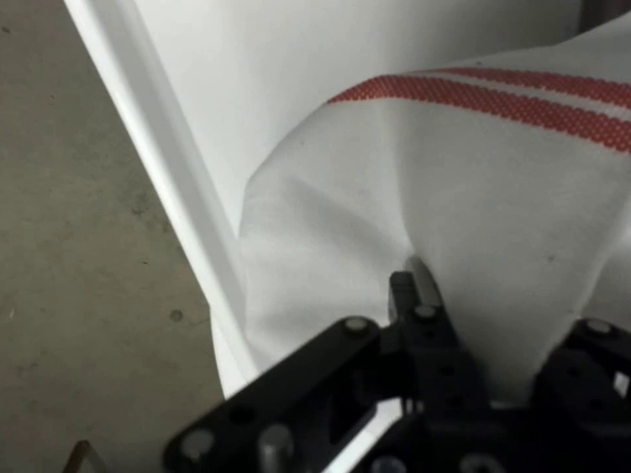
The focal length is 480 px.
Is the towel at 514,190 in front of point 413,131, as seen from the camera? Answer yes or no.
Yes.
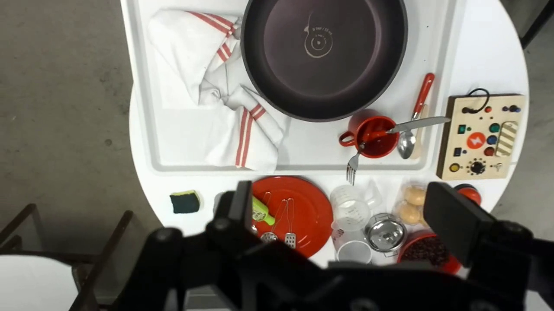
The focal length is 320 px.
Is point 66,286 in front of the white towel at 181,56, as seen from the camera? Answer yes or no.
No.
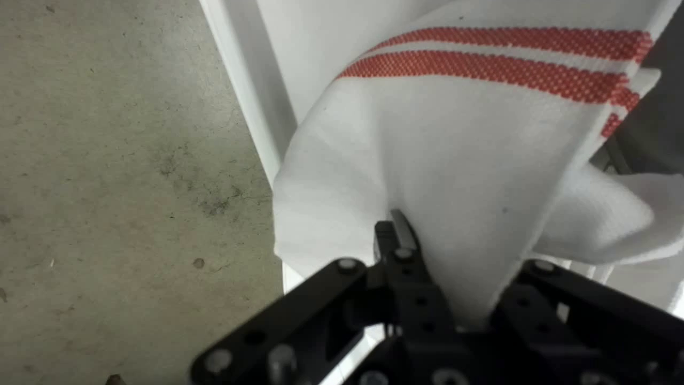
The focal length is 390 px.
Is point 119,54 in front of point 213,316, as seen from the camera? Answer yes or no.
Yes.
